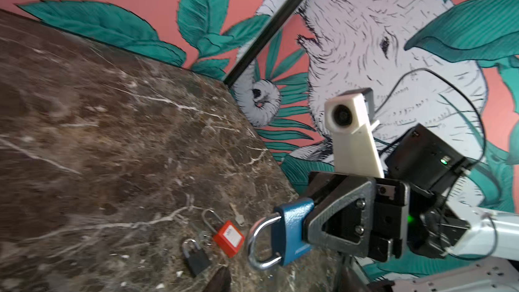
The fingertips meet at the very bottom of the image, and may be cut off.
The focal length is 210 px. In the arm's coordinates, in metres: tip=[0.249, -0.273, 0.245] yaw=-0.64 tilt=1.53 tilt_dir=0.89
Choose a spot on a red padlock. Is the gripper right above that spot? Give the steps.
Red padlock: pixel (229, 239)
Going straight down, the gripper lands: below the image
Gap right in the image ≈ 0.080 m
Gap up in the image ≈ 0.193 m
Image right, in the arm's axes = (cos(yaw), sin(yaw)) = (cos(-0.64), sin(-0.64)) = (0.802, -0.597)
Image up, in the arm's axes = (-sin(yaw), cos(yaw)) = (0.597, 0.802)
Move = gap right · image right + gap up · image up = 0.080 · (0.802, -0.597) + 0.193 · (0.597, 0.802) = (0.179, 0.107) m
New position = tip + move = (0.249, -0.273) + (0.179, 0.107) = (0.428, -0.166) m
Length of the move = √(0.179² + 0.107²) = 0.209 m
Lined up (within 0.02 m)? 0.209 ≥ 0.02, so no
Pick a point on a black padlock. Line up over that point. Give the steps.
Black padlock: pixel (197, 259)
Going straight down, the gripper lands: below the image
Gap right in the image ≈ 0.042 m
Gap up in the image ≈ 0.142 m
Image right, in the arm's axes = (cos(yaw), sin(yaw)) = (cos(-0.64), sin(-0.64)) = (0.802, -0.597)
Image up, in the arm's axes = (-sin(yaw), cos(yaw)) = (0.597, 0.802)
Move = gap right · image right + gap up · image up = 0.042 · (0.802, -0.597) + 0.142 · (0.597, 0.802) = (0.118, 0.089) m
New position = tip + move = (0.249, -0.273) + (0.118, 0.089) = (0.367, -0.184) m
Length of the move = √(0.118² + 0.089²) = 0.148 m
Lined up before the move (within 0.02 m)? 0.148 ≥ 0.02, so no
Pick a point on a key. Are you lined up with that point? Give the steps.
Key: pixel (237, 217)
Going straight down, the gripper lands: below the image
Gap right in the image ≈ 0.096 m
Gap up in the image ≈ 0.265 m
Image right, in the arm's axes = (cos(yaw), sin(yaw)) = (cos(-0.64), sin(-0.64)) = (0.802, -0.597)
Image up, in the arm's axes = (-sin(yaw), cos(yaw)) = (0.597, 0.802)
Move = gap right · image right + gap up · image up = 0.096 · (0.802, -0.597) + 0.265 · (0.597, 0.802) = (0.235, 0.155) m
New position = tip + move = (0.249, -0.273) + (0.235, 0.155) = (0.484, -0.118) m
Length of the move = √(0.235² + 0.155²) = 0.282 m
Lined up (within 0.02 m)? 0.282 ≥ 0.02, so no
